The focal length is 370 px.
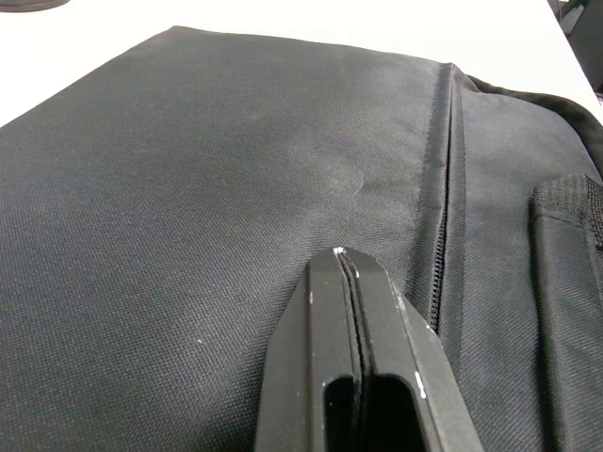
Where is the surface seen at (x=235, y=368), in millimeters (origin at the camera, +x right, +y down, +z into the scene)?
(-14, 30, 77)

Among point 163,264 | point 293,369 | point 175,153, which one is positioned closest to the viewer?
point 293,369

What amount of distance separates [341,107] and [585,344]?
121mm

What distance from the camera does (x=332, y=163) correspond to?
0.433ft

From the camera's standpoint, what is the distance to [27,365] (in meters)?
0.077

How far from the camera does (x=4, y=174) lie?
0.124 metres

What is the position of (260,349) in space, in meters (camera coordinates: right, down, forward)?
(-0.009, 0.027, 0.081)

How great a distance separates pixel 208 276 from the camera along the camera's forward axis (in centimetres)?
9.2

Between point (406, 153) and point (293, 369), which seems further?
point (406, 153)

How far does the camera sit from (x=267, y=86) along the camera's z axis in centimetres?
17.6

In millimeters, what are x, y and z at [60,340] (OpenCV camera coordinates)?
(-53, 25, 81)

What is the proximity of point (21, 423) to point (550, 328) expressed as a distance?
0.121 metres

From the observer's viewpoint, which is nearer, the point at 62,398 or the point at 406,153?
the point at 62,398

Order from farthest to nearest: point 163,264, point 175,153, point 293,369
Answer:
point 175,153 > point 163,264 > point 293,369

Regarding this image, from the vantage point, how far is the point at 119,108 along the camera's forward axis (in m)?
0.159

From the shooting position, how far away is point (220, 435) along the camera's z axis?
6.9 cm

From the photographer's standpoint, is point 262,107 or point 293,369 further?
point 262,107

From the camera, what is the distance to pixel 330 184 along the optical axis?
0.124m

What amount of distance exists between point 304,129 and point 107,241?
0.083 m

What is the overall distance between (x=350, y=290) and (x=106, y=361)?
0.175 feet

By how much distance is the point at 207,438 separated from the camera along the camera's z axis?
6.9cm

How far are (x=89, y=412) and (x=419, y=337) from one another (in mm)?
65

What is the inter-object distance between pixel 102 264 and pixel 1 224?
39 mm
